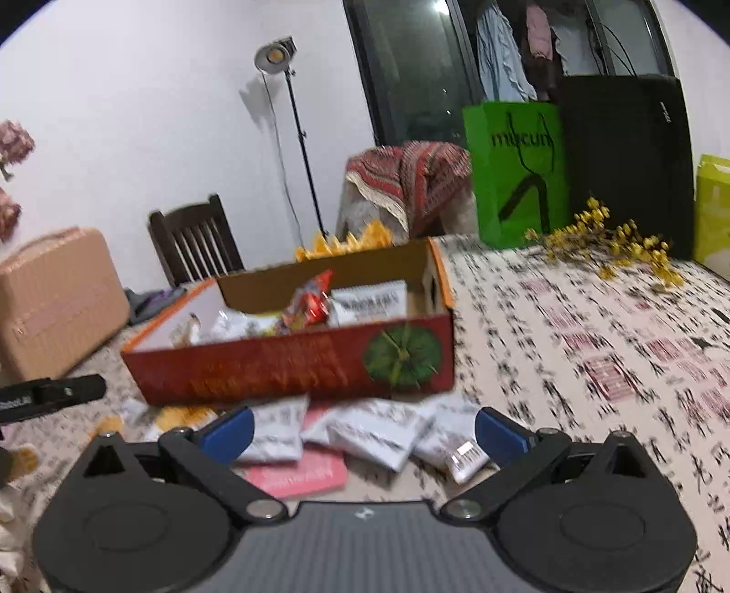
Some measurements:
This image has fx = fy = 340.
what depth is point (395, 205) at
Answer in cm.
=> Its depth is about 111.4 centimeters.
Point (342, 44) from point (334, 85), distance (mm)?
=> Around 311 millimeters, point to point.
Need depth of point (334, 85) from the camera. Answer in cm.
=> Roughly 156.9 centimeters from the viewpoint.
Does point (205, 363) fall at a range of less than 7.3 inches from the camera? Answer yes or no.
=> no
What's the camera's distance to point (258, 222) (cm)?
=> About 160.3 centimeters.
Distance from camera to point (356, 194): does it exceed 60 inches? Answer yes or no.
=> no
